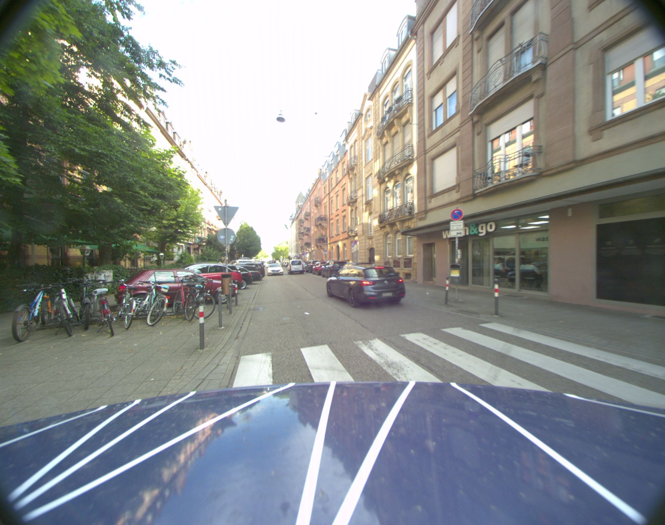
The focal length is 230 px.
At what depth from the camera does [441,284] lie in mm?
12357

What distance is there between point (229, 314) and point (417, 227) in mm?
11687

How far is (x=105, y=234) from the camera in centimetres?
790

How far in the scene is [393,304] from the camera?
273 inches

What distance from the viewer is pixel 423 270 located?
45.3 ft

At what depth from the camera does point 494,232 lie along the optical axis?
10.9 metres

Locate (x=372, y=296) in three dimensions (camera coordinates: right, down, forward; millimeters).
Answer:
(1122, 905, 6817)

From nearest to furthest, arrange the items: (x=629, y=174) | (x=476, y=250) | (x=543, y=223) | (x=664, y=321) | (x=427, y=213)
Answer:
(x=664, y=321) < (x=629, y=174) < (x=543, y=223) < (x=476, y=250) < (x=427, y=213)

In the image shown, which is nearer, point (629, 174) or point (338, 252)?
point (629, 174)

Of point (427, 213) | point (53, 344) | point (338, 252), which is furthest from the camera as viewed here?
point (338, 252)

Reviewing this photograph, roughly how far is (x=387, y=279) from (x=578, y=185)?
6.24m

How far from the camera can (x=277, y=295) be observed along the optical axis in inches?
476

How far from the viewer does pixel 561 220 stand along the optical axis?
7.19m

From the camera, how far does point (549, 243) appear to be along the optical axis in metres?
7.43

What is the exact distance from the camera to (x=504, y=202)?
29.7ft

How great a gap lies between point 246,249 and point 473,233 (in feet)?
224

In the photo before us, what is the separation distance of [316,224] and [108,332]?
37.2m

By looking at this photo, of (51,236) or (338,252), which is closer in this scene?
(51,236)

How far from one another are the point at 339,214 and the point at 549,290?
23.6 meters

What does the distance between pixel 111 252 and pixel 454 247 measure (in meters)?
18.2

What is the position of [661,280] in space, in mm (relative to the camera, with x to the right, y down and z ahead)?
(7574, 351, 5406)

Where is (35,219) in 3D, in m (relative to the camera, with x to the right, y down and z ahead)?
(-9.22, -1.40, 7.21)

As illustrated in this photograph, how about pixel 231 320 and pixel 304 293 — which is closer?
pixel 231 320
